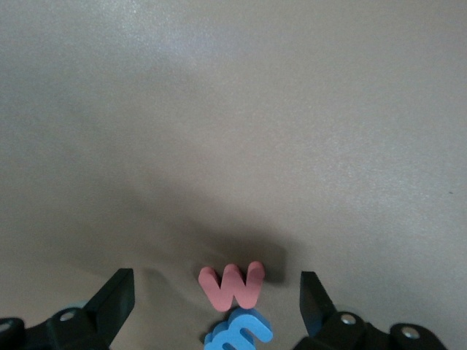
How big a vertical shift, in the gripper frame, aims the gripper at the blue m-shaped letter at pixel (230, 332)? Roughly is fine.
Answer: Shift 24 mm down to line up.
how far is the blue m-shaped letter at pixel (230, 332) off the gripper centerline, left or right? Roughly is fine.
Answer: That's 8 mm right.
Looking at this photo, what's the depth of the blue m-shaped letter at pixel (230, 332)? Roughly is fine.
Answer: Looks like 159 mm.
